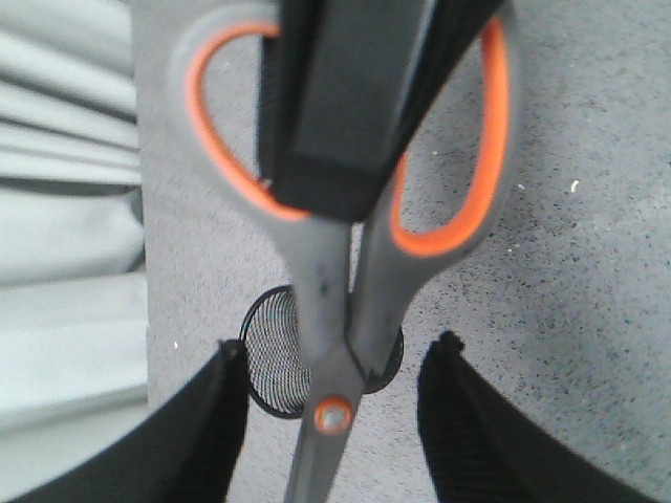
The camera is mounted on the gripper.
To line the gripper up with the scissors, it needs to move 0.4 cm right.
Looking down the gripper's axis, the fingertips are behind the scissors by 1.3 cm.
